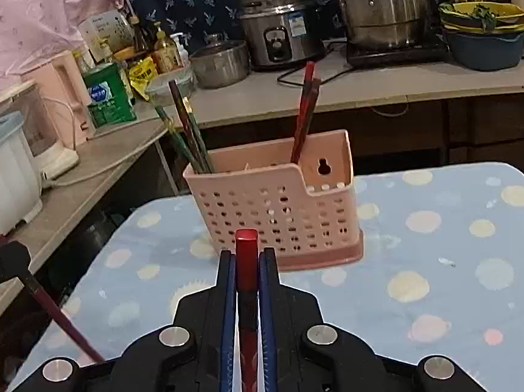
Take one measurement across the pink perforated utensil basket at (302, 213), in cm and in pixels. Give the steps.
True size ≈ 18.3 cm
Edge pixels: (202, 218), (353, 195)
Apparent size = √((353 - 202)² + (218 - 195)²) = 153 px
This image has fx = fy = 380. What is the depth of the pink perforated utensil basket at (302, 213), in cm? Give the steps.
Distance from the camera = focal length · true size / apparent size = 380 · 18.3 / 153 = 45.5 cm
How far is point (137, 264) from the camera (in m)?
0.545
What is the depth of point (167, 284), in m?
0.490
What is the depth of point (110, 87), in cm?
99.0
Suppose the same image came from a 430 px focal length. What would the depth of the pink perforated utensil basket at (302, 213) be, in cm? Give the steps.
Distance from the camera = focal length · true size / apparent size = 430 · 18.3 / 153 = 51.4 cm
